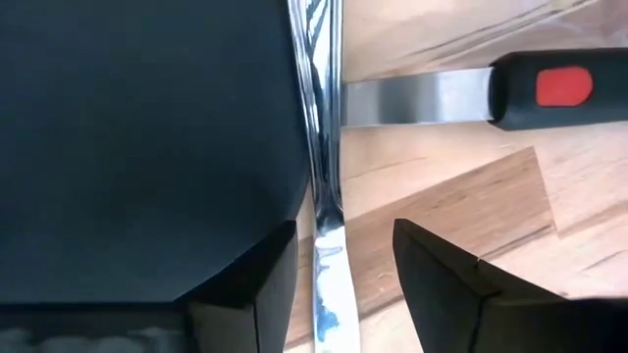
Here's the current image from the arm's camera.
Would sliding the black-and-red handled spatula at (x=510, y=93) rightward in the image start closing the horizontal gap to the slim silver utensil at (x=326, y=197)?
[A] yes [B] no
[B]
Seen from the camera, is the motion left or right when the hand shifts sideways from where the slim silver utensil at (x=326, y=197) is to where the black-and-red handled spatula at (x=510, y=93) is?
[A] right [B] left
[A]
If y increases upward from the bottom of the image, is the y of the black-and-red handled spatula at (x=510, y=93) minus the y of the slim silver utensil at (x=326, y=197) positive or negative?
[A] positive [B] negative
[A]
